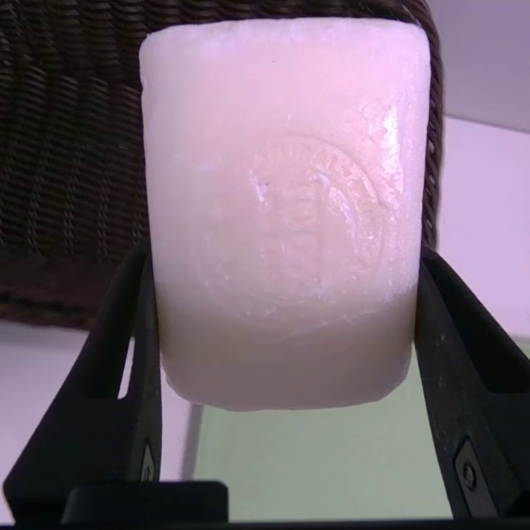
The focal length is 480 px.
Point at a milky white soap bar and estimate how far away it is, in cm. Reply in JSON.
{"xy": [285, 100], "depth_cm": 9.7}
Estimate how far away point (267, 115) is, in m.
0.098
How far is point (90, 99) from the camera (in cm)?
32.3
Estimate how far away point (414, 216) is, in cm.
10.6
